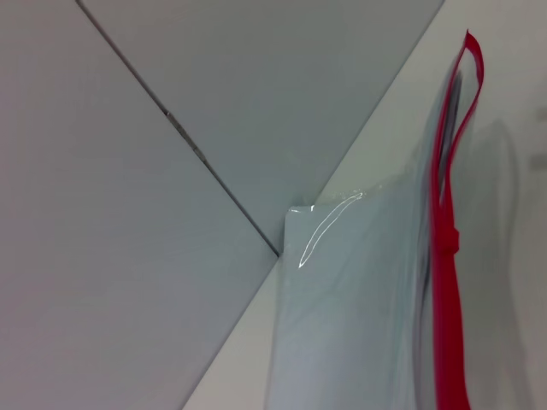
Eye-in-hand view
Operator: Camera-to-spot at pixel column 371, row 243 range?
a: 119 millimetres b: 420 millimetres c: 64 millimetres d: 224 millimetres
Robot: b
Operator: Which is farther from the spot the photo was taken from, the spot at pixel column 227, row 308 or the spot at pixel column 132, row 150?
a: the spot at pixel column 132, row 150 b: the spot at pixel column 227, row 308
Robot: b
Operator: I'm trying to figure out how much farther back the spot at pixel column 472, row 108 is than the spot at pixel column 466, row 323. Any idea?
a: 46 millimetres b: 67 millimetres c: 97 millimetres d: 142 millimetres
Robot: d
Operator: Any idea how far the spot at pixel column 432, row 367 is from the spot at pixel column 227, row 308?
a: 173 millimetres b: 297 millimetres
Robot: a
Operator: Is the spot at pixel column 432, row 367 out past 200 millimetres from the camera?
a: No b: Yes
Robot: b
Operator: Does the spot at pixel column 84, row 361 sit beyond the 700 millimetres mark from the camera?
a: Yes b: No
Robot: b
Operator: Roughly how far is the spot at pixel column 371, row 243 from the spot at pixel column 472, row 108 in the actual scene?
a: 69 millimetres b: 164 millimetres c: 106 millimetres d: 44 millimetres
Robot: b
